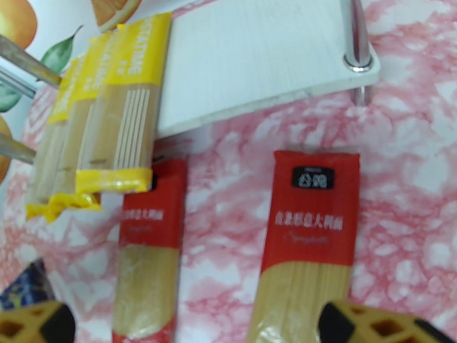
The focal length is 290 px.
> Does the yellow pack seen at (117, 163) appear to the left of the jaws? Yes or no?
Yes
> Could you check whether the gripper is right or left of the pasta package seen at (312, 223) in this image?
Left
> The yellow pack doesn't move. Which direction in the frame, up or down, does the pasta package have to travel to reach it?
Up
